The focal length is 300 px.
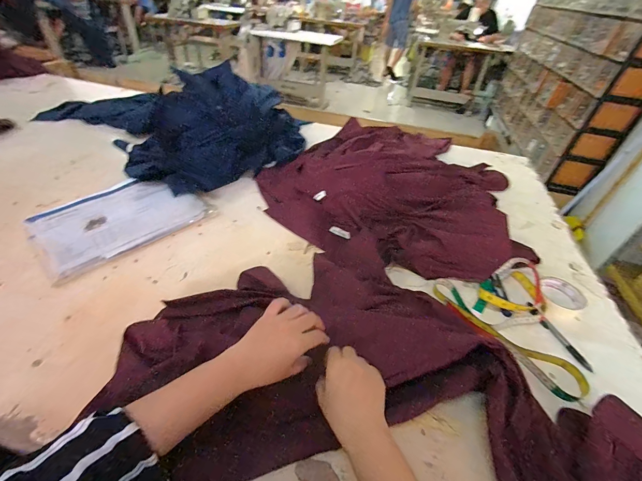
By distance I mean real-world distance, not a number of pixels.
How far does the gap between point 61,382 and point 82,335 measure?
0.075m

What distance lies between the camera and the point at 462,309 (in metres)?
0.562

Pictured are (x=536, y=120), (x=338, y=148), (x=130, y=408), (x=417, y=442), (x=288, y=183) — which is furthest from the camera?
(x=536, y=120)

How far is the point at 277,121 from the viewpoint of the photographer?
101.9 cm

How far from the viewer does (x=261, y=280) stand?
21.52 inches

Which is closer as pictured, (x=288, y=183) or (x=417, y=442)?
(x=417, y=442)

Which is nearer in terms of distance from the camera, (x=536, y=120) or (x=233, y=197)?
(x=233, y=197)

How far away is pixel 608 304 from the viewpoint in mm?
589

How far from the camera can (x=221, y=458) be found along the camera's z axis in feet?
1.166

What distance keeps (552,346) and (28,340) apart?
33.18 inches

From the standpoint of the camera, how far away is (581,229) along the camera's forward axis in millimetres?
1801

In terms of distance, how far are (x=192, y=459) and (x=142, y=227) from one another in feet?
1.539

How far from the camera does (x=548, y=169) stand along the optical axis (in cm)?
196.5

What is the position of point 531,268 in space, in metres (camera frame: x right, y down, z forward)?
(0.433, 0.057, 0.614)

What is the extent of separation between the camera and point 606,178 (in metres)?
1.701

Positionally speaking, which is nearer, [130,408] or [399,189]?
[130,408]

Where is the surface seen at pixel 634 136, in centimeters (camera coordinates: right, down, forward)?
(169.0, -55.9, 161.3)

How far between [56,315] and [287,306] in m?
0.404

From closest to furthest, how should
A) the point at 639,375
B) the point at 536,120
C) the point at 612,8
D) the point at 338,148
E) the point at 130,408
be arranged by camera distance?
the point at 130,408, the point at 639,375, the point at 338,148, the point at 612,8, the point at 536,120

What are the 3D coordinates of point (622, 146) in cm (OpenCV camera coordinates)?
(167.7, -52.5, 166.4)

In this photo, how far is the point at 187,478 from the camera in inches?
13.21

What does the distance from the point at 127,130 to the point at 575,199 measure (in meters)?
2.381

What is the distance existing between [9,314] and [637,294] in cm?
219.0
